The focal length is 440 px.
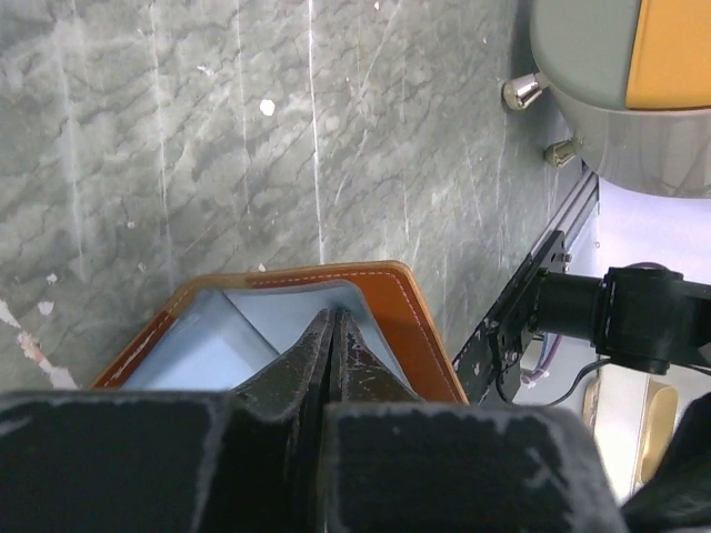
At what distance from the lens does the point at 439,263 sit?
12.17 inches

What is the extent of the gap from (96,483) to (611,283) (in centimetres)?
44.0

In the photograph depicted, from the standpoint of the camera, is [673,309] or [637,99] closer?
[637,99]

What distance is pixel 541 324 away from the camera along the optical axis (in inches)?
17.15

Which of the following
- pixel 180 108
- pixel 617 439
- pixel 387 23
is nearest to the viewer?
pixel 180 108

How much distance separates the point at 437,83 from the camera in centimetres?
28.3

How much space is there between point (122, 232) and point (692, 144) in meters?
0.362

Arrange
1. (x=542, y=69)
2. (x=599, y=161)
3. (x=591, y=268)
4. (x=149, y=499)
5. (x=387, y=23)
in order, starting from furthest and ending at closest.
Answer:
(x=591, y=268) > (x=599, y=161) > (x=542, y=69) > (x=387, y=23) > (x=149, y=499)

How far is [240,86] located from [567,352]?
60.9 centimetres

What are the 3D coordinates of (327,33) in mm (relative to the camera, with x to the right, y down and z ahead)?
(-13, -112, 205)

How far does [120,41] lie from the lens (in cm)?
13.8

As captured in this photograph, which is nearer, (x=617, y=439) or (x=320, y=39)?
(x=320, y=39)

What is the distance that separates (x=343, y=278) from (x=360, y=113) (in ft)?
0.407

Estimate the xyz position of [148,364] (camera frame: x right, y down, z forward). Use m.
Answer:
(-0.072, 0.033, 0.151)

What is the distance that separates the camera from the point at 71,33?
0.128m

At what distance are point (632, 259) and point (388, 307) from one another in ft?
2.218

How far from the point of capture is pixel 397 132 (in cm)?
25.5

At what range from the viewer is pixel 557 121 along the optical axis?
47.8cm

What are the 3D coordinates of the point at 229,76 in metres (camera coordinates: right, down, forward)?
(-0.049, -0.075, 0.169)

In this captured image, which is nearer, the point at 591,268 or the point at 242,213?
the point at 242,213

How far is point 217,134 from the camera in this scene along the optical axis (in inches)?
6.60

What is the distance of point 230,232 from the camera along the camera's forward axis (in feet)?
0.579
